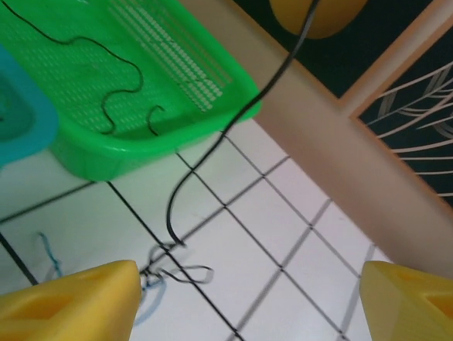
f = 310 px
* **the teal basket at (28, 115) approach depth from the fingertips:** 4.7in
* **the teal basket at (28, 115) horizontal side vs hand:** left
